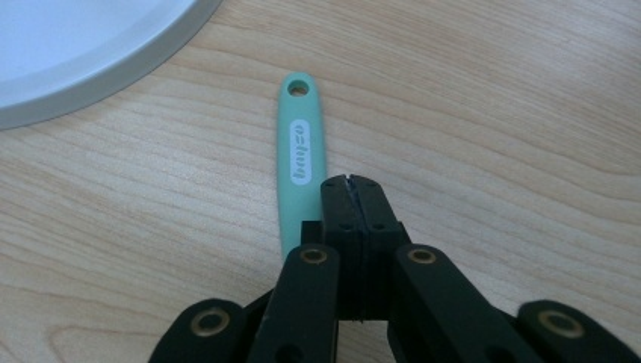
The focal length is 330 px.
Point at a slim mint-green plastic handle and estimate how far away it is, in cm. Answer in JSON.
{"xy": [301, 139], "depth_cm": 11.7}
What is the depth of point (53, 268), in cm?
11.0
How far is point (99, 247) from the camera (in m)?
0.112
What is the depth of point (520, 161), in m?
0.125
